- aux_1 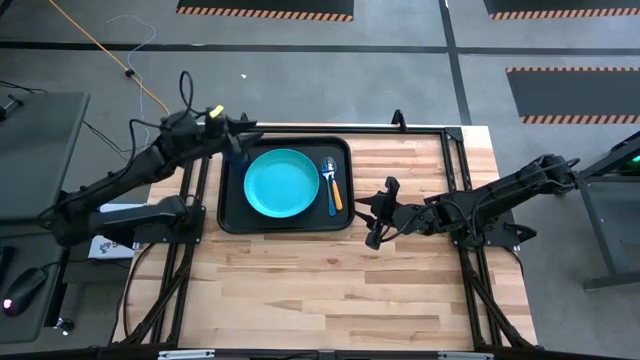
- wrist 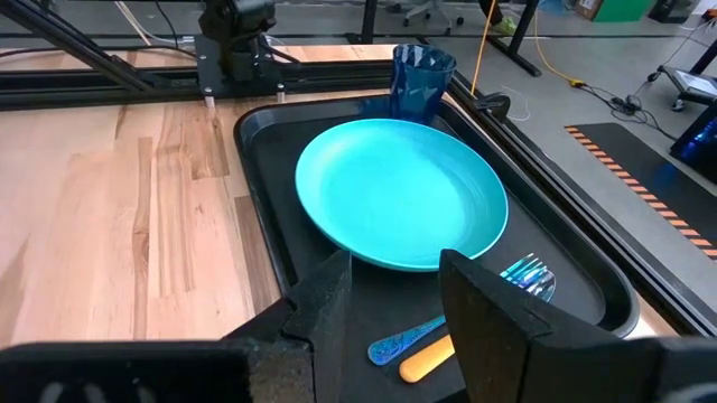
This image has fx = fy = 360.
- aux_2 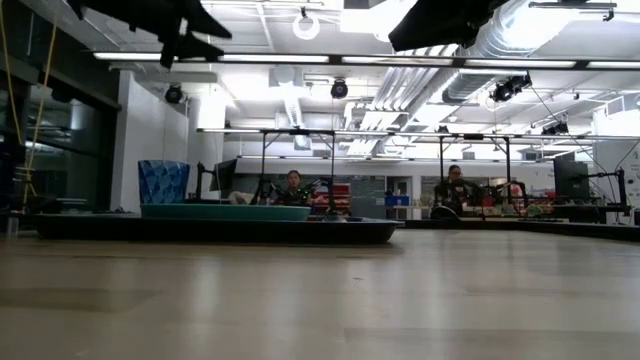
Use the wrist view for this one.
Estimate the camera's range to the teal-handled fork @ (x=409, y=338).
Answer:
About 0.327m.
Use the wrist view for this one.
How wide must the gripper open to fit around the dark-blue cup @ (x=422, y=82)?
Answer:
About 0.078m.
